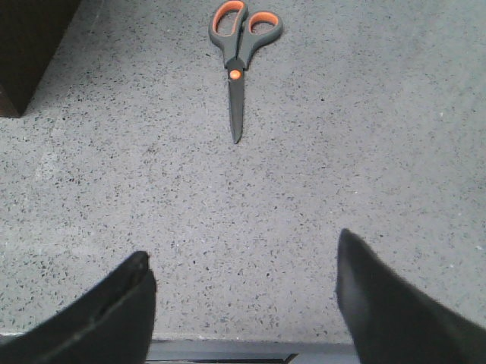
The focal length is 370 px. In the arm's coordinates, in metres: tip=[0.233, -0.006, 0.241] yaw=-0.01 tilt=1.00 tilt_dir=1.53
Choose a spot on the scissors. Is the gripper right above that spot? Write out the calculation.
Scissors: at (238, 51)
Going straight down, the gripper lands at: (239, 362)
Error right in the picture ~ 0.000 m
Error up in the picture ~ 0.287 m
Picture right, in the arm's axes = (cos(yaw), sin(yaw)) = (cos(-0.01), sin(-0.01)) = (1.000, -0.010)
Picture up, in the arm's axes = (-sin(yaw), cos(yaw)) = (0.010, 1.000)
Move = error right * picture right + error up * picture up = 0.000 * (1.000, -0.010) + 0.287 * (0.010, 1.000) = (0.003, 0.287) m
Goal = tip + move = (0.233, -0.006) + (0.003, 0.287) = (0.236, 0.281) m
Length of the move = sqrt(0.003**2 + 0.287**2) = 0.287 m
Lined up (within 0.02 m)? 0.287 >= 0.02, so no
